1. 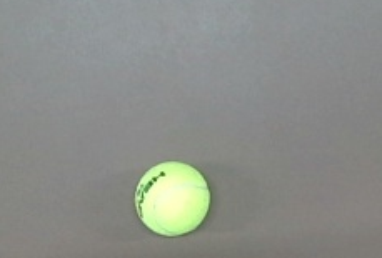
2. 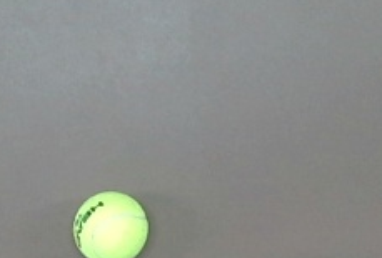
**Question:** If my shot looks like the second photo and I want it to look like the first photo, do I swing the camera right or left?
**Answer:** Left.

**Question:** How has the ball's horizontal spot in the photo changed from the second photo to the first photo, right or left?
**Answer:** Right.

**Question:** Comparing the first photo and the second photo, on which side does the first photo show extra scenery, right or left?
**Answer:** Left.

